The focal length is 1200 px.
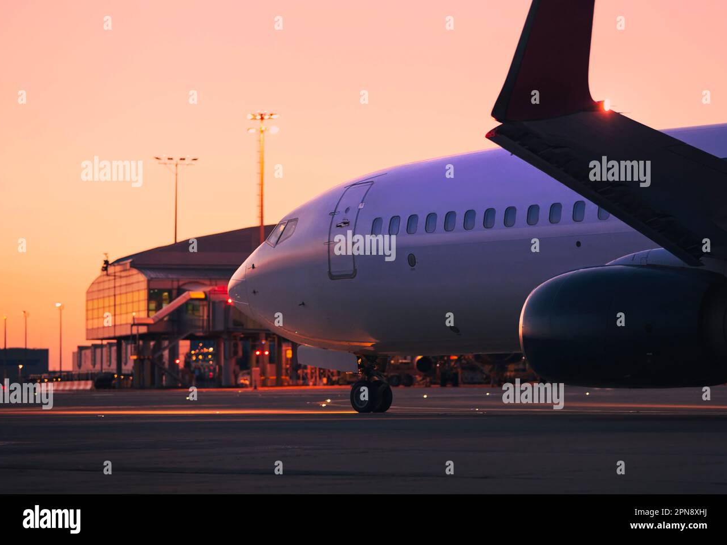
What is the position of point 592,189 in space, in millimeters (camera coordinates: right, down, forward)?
(2486, -900, 13005)

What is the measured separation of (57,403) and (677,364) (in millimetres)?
24473

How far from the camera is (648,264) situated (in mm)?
14262

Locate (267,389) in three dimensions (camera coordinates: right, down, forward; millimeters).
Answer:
(-5692, 6928, 71257)

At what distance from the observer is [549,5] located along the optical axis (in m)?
11.2

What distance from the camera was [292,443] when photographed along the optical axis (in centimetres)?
1224

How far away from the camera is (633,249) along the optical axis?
16308mm

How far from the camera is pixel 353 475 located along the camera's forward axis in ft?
27.9

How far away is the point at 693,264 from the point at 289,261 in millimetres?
9822

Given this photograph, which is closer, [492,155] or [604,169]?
[604,169]

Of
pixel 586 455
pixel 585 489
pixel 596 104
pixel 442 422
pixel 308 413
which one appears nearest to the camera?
pixel 585 489

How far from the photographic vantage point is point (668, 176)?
40.7ft

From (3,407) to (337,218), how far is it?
35.2 feet

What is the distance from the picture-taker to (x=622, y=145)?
480 inches

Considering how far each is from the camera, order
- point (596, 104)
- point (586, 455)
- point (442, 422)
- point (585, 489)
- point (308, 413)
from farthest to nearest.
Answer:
point (308, 413) → point (442, 422) → point (596, 104) → point (586, 455) → point (585, 489)

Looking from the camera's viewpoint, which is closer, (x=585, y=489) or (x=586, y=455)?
(x=585, y=489)

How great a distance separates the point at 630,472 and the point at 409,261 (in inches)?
454

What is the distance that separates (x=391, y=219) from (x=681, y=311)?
26.8 feet

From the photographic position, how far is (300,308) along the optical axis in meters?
21.5

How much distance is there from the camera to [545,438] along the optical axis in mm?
12490

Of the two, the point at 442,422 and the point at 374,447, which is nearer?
the point at 374,447

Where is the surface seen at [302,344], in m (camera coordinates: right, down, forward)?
(-1.25, 1.48, 24.58)

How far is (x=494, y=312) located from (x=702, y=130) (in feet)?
13.6
